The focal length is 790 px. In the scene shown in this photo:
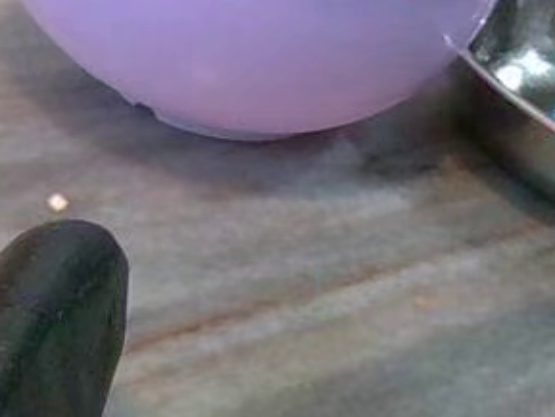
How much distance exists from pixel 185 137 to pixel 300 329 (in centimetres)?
7.1

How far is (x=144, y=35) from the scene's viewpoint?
17.4 cm

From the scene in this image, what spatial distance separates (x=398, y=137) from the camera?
0.771 ft

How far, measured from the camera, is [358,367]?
6.04 inches

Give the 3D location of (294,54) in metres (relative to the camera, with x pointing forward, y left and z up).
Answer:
(0.171, -0.004, 0.033)

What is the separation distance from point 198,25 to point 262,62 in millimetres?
16

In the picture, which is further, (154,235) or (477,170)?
(477,170)

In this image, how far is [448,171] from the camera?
22.7 centimetres

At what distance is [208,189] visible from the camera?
0.626ft

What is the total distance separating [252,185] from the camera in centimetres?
19.7

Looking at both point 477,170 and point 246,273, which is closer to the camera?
point 246,273

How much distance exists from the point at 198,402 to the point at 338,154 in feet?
0.326

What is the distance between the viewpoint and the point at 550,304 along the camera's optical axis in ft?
0.610

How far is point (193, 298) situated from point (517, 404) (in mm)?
70

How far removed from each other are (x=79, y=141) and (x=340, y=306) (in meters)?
0.078

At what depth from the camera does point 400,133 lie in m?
0.238

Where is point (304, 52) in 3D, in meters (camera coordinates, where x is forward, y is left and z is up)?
(0.170, -0.006, 0.034)

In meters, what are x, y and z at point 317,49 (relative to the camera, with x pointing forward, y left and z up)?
(0.169, -0.009, 0.034)

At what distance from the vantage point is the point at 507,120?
22.2 cm

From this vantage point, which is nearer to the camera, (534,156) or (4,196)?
(4,196)

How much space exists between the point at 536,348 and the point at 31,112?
135mm
